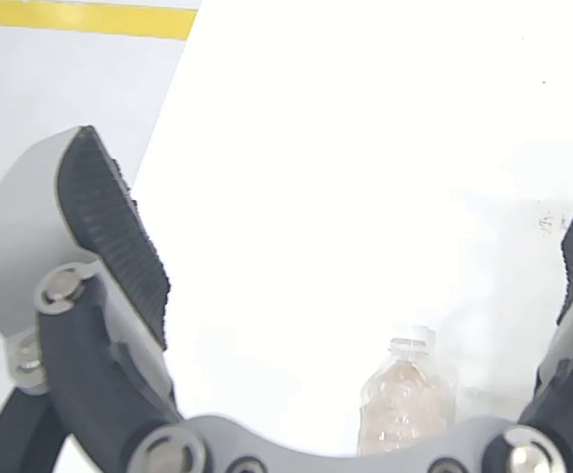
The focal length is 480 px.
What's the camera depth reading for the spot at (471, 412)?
0.393 m.
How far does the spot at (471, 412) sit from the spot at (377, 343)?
0.091 m.
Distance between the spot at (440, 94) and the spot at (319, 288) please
0.220 m.
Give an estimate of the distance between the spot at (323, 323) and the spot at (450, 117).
0.225 m.
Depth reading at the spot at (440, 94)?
0.445 m.
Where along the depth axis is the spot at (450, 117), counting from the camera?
0.438 m.
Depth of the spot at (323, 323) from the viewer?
0.437 m.
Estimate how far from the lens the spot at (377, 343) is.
0.422 m.
